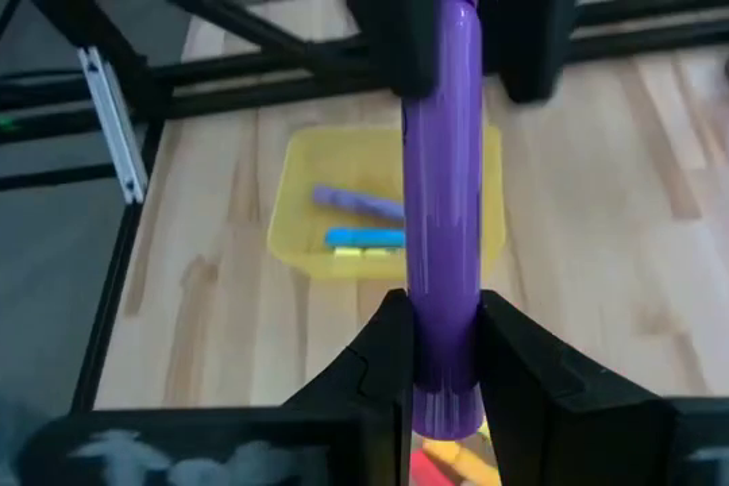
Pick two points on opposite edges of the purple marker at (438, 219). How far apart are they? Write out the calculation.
True span ≈ 1.5 cm
Opposite edges: (407, 220), (480, 219)
Apparent span = √((480 - 407)² + (220 - 219)²) = 73 px
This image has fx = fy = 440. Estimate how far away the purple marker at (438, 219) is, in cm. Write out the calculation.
Depth = focal length × true span / apparent span = 440 × 1.5 / 73 = 9.0 cm
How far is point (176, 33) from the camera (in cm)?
56.5
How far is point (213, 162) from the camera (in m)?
0.476
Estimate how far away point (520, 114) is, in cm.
45.5
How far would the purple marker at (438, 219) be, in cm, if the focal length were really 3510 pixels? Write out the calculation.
Depth = focal length × true span / apparent span = 3510 × 1.5 / 73 = 72.1 cm
